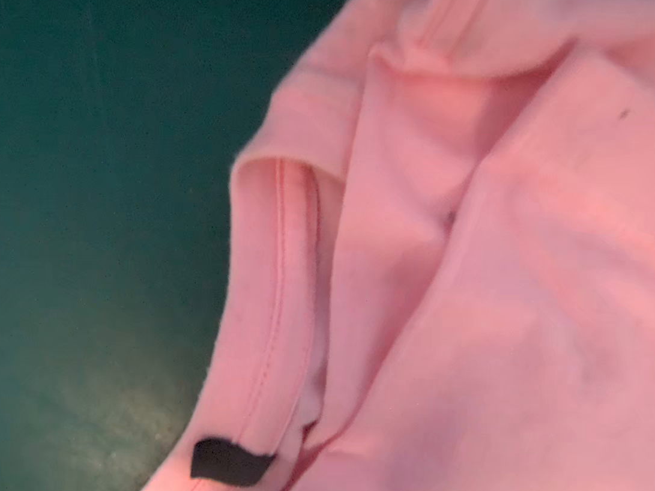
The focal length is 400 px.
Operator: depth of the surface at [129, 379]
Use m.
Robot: 0.108 metres.
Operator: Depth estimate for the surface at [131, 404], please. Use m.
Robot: 0.108 metres.
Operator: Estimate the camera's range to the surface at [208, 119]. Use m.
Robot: 0.107 metres.
